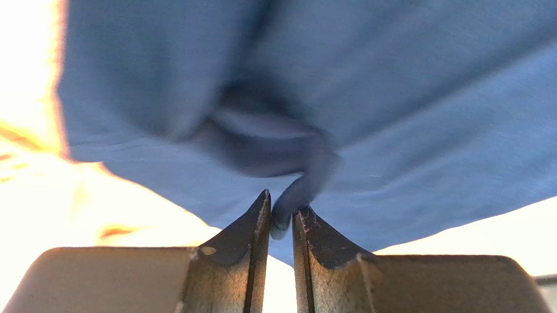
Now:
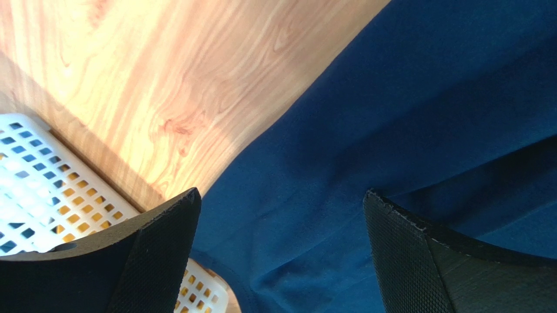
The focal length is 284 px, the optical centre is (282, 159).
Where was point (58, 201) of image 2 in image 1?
out of view
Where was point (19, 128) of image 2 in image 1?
out of view
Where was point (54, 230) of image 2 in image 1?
out of view
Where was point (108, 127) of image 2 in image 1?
out of view
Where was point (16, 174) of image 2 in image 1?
out of view
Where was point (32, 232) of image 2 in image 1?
out of view
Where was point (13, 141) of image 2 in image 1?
out of view
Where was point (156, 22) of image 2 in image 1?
out of view
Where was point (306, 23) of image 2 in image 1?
out of view
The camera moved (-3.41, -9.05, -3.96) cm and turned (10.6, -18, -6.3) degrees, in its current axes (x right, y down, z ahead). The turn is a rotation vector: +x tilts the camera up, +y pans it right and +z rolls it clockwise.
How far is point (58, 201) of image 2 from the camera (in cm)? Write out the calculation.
Match in image 1: out of view, so can't triangulate
Depth ≈ 23.8 cm
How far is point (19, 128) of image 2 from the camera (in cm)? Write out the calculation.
Match in image 1: out of view, so can't triangulate
Depth ≈ 25.4 cm
